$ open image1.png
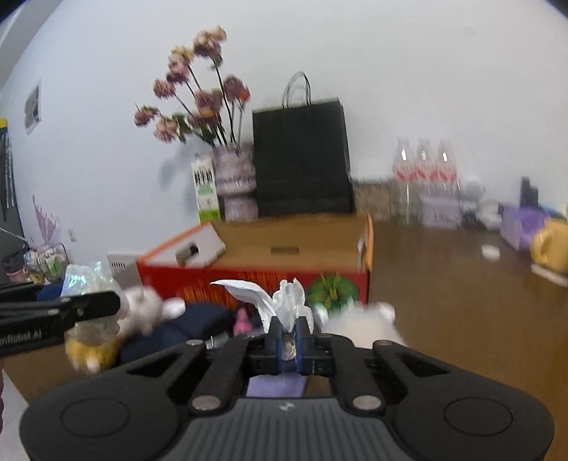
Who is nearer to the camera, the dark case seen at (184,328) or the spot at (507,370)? the spot at (507,370)
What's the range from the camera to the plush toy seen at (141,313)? 260 mm
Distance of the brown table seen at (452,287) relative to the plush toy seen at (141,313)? 413 mm
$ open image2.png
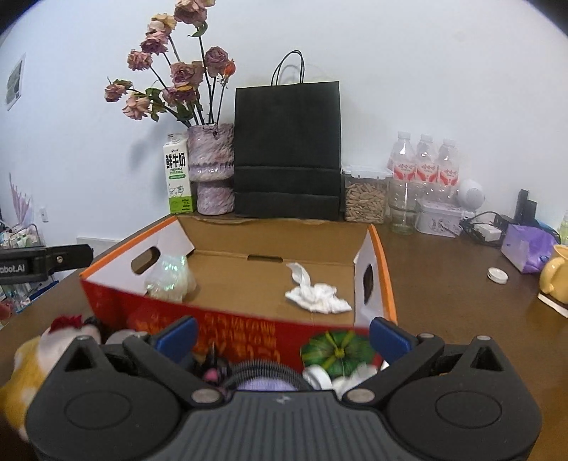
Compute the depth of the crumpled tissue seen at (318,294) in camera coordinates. 308 mm
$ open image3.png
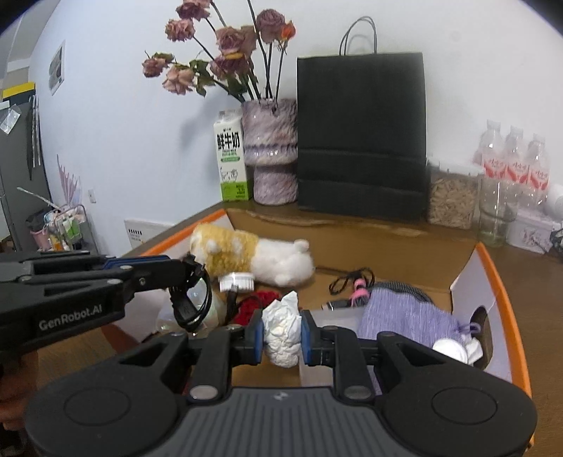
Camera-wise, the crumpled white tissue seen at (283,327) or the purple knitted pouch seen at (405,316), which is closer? the crumpled white tissue
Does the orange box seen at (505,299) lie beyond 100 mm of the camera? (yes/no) yes
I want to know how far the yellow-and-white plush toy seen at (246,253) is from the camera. 281 mm
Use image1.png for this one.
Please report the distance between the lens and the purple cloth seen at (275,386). 211 mm
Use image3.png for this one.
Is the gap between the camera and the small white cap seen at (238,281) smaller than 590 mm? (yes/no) yes
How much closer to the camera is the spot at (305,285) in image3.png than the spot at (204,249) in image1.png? 215 mm
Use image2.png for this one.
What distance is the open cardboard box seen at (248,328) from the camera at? 200 mm
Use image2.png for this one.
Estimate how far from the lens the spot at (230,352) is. 221 mm
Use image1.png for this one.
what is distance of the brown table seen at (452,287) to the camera 339 mm
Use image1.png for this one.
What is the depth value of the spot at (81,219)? 1289 mm
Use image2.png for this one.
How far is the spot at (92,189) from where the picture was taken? 912 mm
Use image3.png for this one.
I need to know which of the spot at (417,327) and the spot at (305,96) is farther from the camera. the spot at (305,96)
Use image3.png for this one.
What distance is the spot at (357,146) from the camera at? 451 mm
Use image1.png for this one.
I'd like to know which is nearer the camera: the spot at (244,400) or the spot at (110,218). the spot at (244,400)
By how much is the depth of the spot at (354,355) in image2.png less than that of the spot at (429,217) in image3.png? 259 mm
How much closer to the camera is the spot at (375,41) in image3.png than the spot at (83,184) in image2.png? 547 mm
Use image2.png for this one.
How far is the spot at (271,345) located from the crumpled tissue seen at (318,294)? 118 mm
